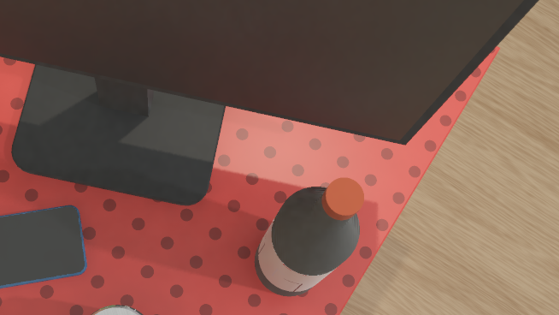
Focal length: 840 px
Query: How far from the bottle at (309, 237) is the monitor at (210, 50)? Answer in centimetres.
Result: 18.1 centimeters.
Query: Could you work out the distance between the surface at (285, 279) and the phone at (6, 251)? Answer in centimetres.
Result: 30.1 centimeters.
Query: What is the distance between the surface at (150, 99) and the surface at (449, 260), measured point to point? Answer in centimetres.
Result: 100.8 centimeters.
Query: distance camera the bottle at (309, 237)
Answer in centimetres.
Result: 71.2 centimeters.
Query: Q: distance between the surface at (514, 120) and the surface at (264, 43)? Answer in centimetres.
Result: 129.7 centimeters.
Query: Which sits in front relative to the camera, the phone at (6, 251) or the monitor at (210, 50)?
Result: The monitor.
